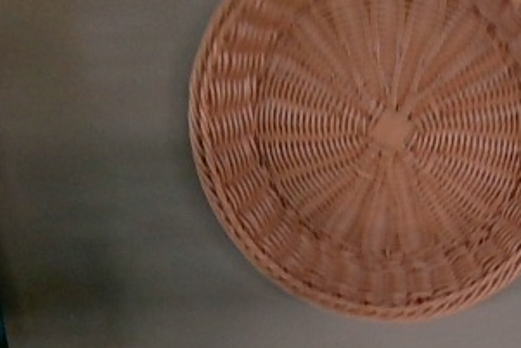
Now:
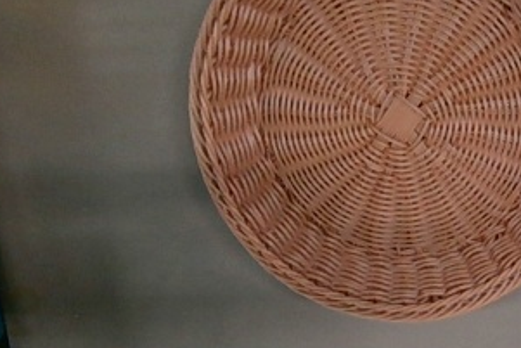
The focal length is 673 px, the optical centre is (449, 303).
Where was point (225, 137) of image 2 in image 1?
[223, 146]
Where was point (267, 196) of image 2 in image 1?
[262, 203]
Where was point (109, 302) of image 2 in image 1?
[106, 303]
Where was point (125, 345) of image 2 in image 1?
[121, 345]
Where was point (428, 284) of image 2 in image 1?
[416, 286]
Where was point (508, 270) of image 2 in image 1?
[491, 273]
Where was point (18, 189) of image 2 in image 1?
[16, 195]
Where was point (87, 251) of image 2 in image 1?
[85, 255]
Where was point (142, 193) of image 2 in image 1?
[140, 198]
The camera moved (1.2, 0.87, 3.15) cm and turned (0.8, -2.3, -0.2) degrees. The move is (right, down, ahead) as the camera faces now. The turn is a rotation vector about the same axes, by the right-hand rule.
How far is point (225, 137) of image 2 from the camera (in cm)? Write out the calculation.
Match in image 1: (223, 146)
Lens distortion: small
Without the rotation = (223, 146) rotated by (-0.8, 2.3, 0.2) degrees = (254, 157)
Shift in x = 254 - 225 = 29 px
Pixels from centre = 254 - 449 = -195 px
Depth = (focal length × move right - pixels from centre × move ahead) / shift = (673 × 1.2 - (-195) × 3.15) / 29 = (807.6 - (-614.25)) / 29 = 1421.85 / 29 = 49.0 cm
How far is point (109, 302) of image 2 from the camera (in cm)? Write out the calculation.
Match in image 1: (106, 303)
Lens distortion: small
Without the rotation = (106, 303) rotated by (-0.8, 2.3, 0.2) degrees = (139, 311)
Shift in x = 139 - 109 = 30 px
Pixels from centre = 139 - 449 = -310 px
Depth = (focal length × move right - pixels from centre × move ahead) / shift = (673 × 1.2 - (-310) × 3.15) / 30 = (807.6 - (-976.5)) / 30 = 1784.1 / 30 = 59.5 cm
